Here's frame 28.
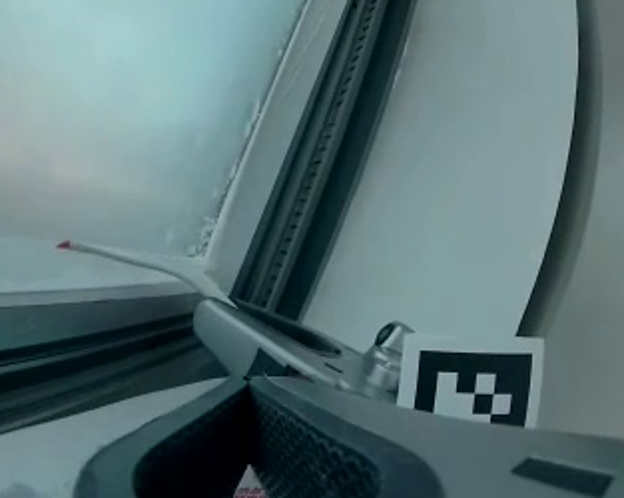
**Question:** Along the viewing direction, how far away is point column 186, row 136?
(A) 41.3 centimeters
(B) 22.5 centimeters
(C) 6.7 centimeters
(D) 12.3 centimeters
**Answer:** (B) 22.5 centimeters

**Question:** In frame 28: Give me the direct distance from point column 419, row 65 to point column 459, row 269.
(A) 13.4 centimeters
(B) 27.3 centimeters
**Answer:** (B) 27.3 centimeters

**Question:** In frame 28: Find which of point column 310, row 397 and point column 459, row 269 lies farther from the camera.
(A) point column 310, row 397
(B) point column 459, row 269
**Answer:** (B) point column 459, row 269

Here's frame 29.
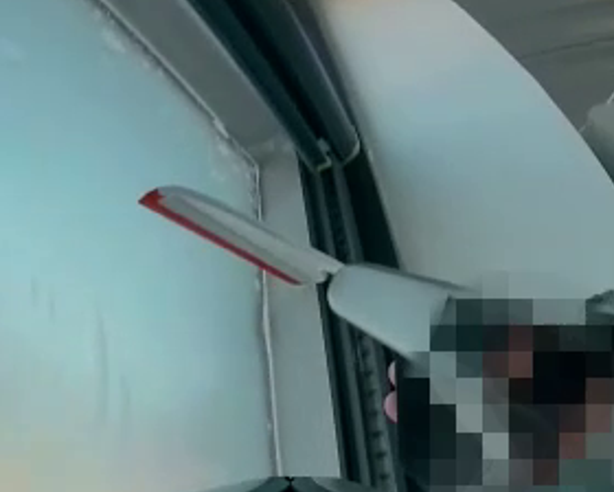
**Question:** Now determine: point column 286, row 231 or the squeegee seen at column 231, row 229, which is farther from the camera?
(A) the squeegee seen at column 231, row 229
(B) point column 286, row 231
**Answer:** (B) point column 286, row 231

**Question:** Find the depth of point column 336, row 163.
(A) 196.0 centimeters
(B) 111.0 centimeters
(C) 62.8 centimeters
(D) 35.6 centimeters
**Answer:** (D) 35.6 centimeters

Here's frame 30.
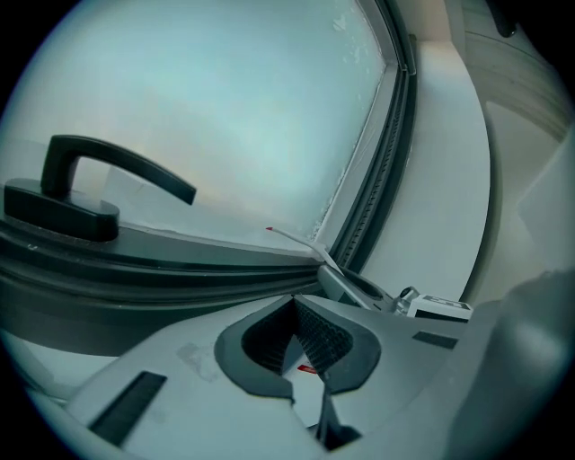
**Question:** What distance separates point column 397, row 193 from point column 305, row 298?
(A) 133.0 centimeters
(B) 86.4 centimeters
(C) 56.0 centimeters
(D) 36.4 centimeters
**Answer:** (D) 36.4 centimeters

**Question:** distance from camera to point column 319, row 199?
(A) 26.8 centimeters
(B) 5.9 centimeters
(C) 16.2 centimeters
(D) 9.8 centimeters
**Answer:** (A) 26.8 centimeters

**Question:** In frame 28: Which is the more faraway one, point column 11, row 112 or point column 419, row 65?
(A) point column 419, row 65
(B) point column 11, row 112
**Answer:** (A) point column 419, row 65

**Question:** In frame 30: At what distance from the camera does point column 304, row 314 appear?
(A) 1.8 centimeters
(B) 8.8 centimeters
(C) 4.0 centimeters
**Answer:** (B) 8.8 centimeters

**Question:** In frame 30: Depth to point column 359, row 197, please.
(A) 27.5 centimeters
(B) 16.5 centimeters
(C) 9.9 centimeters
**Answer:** (A) 27.5 centimeters

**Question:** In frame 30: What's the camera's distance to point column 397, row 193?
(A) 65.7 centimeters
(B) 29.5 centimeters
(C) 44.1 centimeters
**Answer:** (B) 29.5 centimeters

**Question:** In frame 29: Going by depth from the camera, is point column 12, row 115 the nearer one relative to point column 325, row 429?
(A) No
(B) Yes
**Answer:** (B) Yes

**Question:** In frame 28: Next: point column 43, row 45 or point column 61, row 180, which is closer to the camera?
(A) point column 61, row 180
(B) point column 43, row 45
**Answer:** (B) point column 43, row 45

